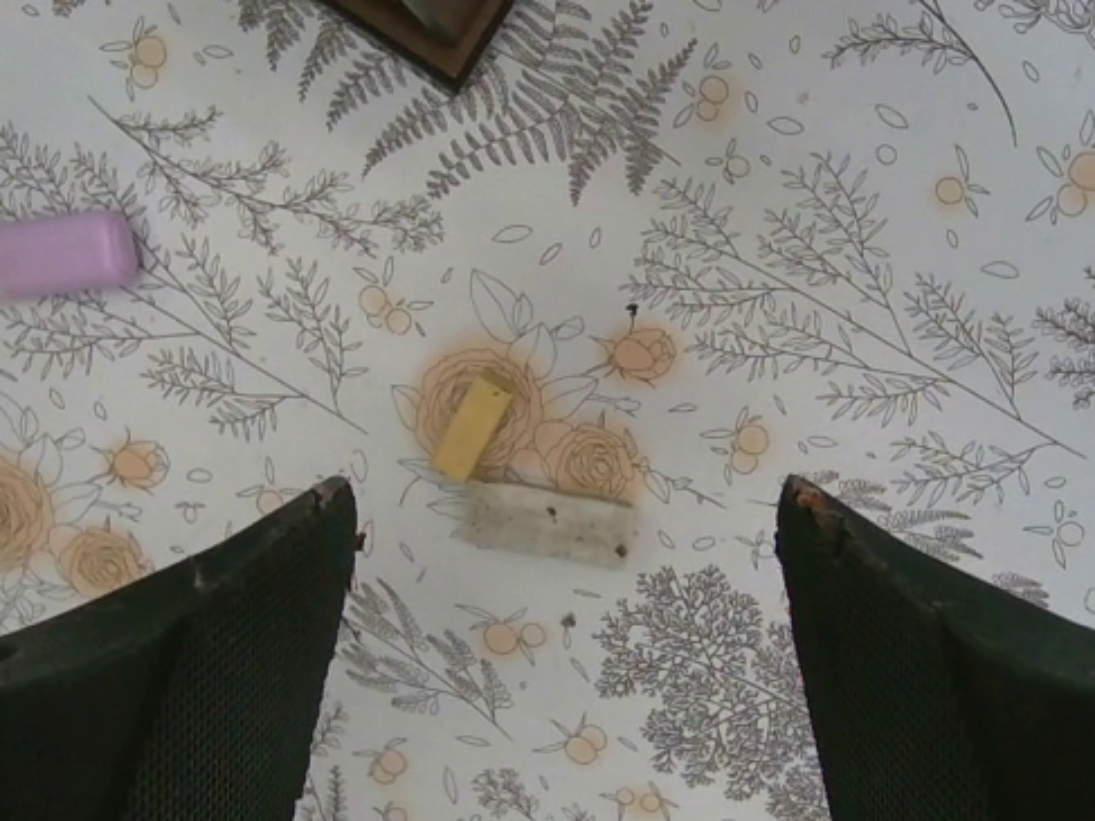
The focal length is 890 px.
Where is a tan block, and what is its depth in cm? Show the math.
Position in the image: (475, 423)
Edges: (447, 475), (498, 378)
Apparent size = √((498 - 447)² + (475 - 378)²) = 110 px
Physical size ≈ 3.4 cm
Depth = focal length × physical size / apparent size = 890 × 3.4 / 110 = 27.5 cm
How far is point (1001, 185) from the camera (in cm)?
26.8
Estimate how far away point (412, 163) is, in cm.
27.8
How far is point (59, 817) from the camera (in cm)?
6.5
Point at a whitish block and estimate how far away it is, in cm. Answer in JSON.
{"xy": [551, 520], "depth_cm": 27.9}
